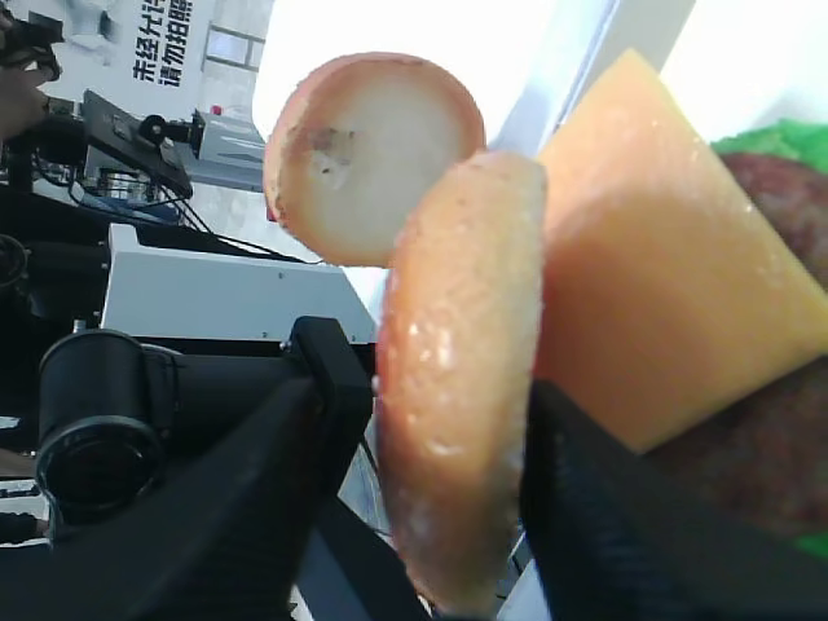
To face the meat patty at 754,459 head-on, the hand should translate seven centimetres to the right and one centimetre down.
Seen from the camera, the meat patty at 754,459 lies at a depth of fourteen centimetres.
